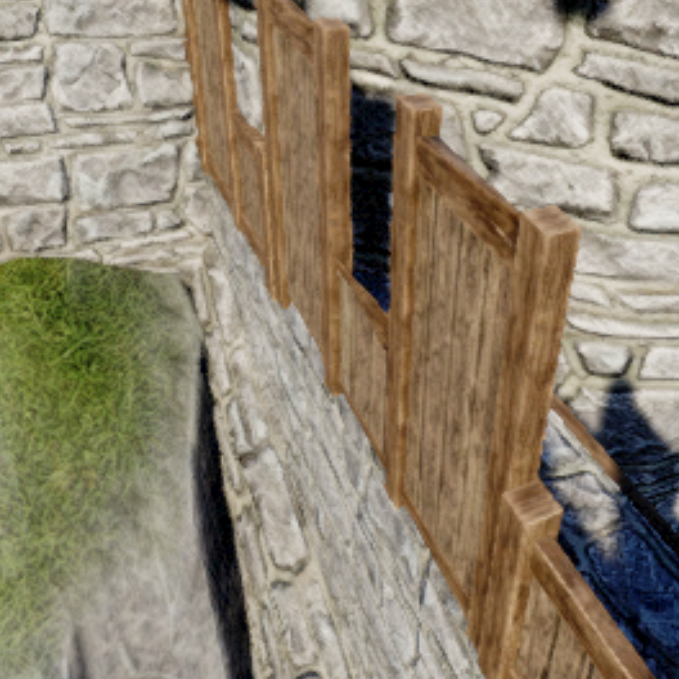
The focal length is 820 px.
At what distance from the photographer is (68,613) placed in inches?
283

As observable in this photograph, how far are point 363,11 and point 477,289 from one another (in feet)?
8.10

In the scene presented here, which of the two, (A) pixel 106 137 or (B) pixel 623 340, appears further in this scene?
(A) pixel 106 137

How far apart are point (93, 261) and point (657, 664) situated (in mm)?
6078

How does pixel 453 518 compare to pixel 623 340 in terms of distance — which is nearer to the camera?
pixel 453 518

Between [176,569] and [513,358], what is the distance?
553cm

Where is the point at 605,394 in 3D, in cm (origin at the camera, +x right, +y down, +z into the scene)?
(189, 39, 556)

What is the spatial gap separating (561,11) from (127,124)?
4.24 metres

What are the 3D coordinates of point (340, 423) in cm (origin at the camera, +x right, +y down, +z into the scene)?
(6, 51, 529)

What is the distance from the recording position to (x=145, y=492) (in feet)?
24.7

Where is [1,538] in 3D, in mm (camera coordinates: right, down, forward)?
(-2471, 1489, 7105)

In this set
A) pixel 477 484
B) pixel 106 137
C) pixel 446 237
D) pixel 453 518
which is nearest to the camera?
pixel 446 237

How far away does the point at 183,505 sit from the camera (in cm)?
764

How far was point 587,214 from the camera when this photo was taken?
15.8 feet

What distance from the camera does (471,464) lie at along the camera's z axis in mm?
3397

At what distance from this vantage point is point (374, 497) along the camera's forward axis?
4967mm

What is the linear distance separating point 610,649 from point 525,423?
779 mm

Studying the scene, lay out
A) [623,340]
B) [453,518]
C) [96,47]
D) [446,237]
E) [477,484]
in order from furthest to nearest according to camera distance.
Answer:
[96,47]
[623,340]
[453,518]
[477,484]
[446,237]

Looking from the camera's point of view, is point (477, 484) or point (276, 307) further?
point (276, 307)

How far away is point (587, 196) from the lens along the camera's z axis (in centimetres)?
475

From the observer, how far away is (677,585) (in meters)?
3.74

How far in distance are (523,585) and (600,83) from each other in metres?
2.75

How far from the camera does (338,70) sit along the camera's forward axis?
12.6 feet
